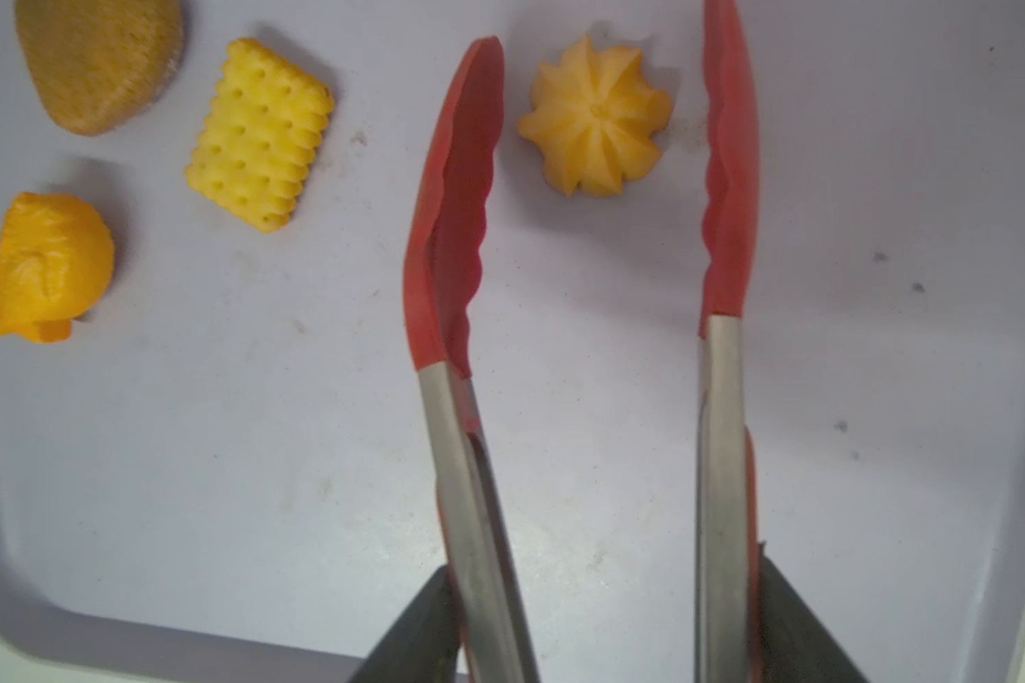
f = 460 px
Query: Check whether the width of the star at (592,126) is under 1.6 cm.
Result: nope
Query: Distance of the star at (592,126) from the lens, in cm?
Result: Close to 13.4 cm.
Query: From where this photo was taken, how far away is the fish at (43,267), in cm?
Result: Roughly 14.7 cm from the viewpoint.
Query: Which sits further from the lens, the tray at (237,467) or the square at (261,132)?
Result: The tray is deeper.
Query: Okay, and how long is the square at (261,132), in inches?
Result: Best guess, 1.9 in.
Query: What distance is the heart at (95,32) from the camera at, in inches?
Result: 5.6 in or so.
